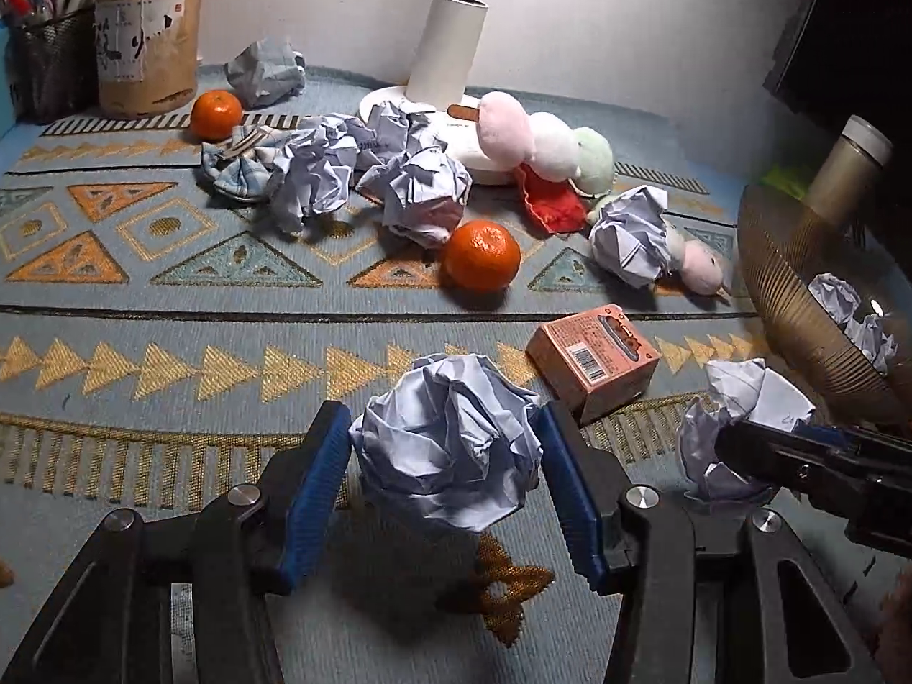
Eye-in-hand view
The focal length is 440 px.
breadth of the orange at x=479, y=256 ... 0.037 m
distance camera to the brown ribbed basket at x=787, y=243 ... 0.358 m
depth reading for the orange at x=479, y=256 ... 0.212 m
